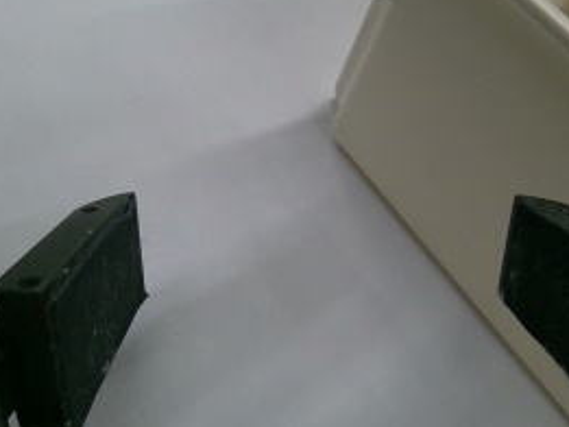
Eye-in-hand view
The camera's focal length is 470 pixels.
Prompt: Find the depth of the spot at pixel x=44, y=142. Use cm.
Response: 14.3 centimetres

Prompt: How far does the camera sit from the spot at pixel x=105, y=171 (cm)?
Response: 14.5 centimetres

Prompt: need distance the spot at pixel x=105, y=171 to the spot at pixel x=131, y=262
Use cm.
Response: 5.7 centimetres

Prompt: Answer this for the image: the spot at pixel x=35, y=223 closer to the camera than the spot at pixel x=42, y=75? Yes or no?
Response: yes

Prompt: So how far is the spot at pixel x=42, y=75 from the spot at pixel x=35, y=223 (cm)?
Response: 5.7 centimetres

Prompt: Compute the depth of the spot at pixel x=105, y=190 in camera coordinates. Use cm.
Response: 14.2 centimetres

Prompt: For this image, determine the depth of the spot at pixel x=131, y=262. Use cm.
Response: 9.8 centimetres

